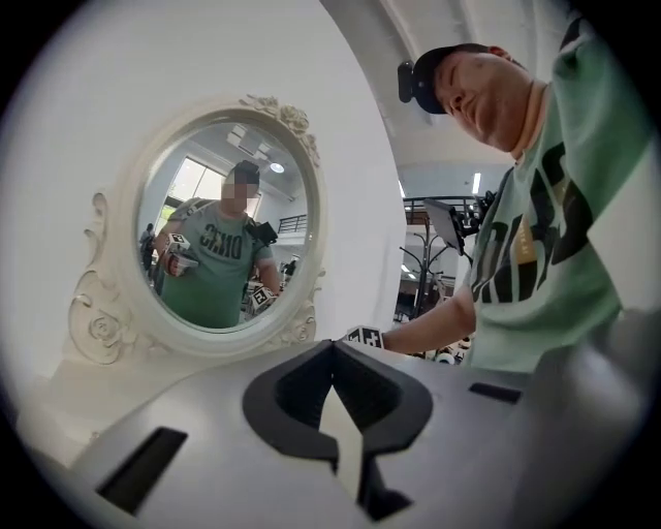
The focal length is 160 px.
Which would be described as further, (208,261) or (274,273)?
(274,273)

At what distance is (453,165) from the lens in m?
3.522

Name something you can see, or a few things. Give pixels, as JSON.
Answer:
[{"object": "mirror", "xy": [223, 244]}]

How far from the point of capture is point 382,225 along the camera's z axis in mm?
1056

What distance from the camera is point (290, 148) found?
41.9 cm

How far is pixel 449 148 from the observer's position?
10.666ft

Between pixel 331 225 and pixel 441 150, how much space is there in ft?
17.679

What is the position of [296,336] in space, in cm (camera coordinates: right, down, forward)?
(-11.0, 23.7, 47.8)

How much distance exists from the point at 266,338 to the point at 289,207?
40.2cm

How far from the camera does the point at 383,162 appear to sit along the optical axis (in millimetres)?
1037

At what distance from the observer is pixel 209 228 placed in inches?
11.80

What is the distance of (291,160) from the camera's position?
1.469ft

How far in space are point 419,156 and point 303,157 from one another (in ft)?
17.383

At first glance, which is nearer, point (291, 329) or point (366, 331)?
point (366, 331)

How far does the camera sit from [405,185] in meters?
4.684

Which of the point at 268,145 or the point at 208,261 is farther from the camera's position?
the point at 268,145

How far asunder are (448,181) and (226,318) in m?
6.092

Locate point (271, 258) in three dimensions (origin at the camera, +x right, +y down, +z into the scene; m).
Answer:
(-0.176, -0.015, 0.443)
